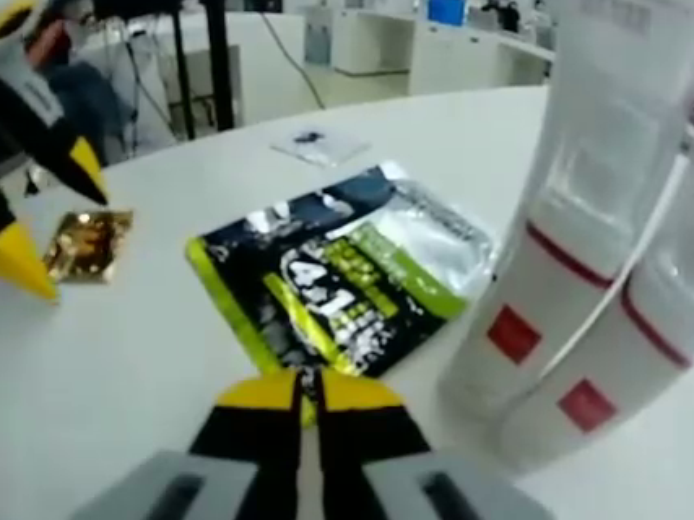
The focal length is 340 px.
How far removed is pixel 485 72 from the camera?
200.8cm

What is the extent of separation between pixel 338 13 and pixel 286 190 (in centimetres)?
341.7

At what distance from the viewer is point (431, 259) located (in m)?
0.188

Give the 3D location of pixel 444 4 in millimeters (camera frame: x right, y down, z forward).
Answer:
(869, -2033, 2111)

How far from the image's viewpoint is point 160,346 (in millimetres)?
131

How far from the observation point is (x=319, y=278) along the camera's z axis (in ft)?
0.542

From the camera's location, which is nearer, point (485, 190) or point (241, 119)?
point (485, 190)

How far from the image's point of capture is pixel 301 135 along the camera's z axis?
28.9cm

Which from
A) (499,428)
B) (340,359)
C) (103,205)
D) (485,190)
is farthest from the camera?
(485,190)

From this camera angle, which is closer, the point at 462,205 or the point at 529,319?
the point at 529,319

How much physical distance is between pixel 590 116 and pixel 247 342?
0.143 meters

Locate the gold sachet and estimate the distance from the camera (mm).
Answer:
[91, 244], 166 mm

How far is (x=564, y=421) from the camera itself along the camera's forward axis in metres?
0.077

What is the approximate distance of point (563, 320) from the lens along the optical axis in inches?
2.86

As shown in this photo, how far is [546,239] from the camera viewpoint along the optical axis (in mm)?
70

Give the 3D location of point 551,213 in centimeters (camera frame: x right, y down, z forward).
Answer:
(4.7, -0.9, 6.8)

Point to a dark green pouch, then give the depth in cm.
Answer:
(350, 265), 17.3 cm

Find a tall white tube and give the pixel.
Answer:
[610,143]

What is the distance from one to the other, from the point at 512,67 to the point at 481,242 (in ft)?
8.637

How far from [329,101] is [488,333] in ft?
8.614
